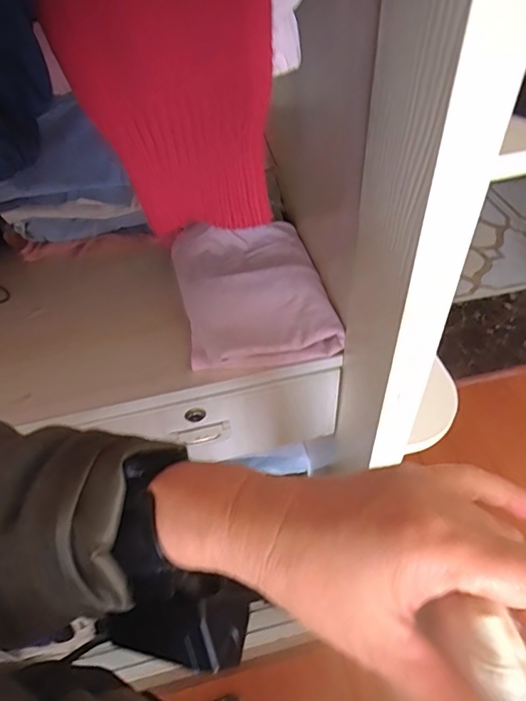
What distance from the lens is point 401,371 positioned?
1.354 ft

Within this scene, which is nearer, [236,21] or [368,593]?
[368,593]

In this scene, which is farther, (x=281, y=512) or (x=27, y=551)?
(x=27, y=551)

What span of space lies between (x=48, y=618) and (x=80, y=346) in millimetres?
396

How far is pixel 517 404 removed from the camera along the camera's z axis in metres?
1.392

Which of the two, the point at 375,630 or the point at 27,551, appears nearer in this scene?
the point at 375,630

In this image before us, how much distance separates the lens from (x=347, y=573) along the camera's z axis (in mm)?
175

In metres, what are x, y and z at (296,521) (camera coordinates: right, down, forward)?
(0.013, 0.067, 0.190)

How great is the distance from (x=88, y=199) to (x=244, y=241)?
212 mm

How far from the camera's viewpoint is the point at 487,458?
1.368 m

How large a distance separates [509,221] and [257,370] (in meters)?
1.691

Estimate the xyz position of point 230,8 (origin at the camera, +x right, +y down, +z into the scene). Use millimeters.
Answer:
(-15, -160, 227)

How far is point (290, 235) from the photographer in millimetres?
591

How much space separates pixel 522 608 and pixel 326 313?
385 mm

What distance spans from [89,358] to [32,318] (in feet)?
0.327

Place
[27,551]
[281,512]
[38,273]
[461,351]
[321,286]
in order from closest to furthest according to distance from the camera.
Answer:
[281,512] → [27,551] → [321,286] → [38,273] → [461,351]

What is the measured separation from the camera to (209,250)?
0.584 meters

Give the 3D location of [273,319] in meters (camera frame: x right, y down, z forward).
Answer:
(0.011, -0.034, 0.533)

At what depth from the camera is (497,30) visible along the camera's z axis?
0.234m

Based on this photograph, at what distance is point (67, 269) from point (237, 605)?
54.0 centimetres

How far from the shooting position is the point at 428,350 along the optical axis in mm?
400

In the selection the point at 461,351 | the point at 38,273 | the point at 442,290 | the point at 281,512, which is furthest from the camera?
the point at 461,351

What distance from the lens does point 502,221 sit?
183.6cm
